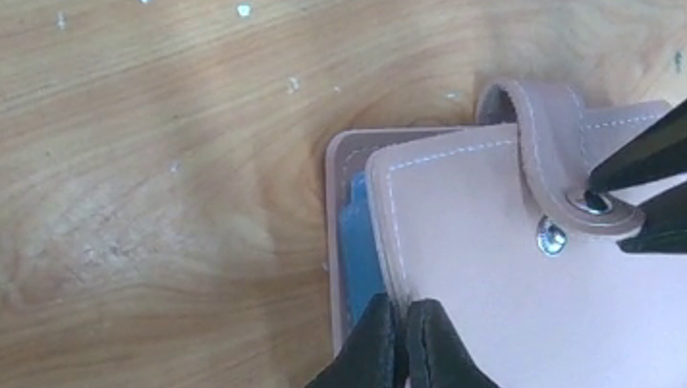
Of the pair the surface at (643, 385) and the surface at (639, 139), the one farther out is the surface at (643, 385).
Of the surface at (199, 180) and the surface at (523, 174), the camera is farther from the surface at (523, 174).
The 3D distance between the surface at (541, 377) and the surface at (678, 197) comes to 4.8 centimetres.
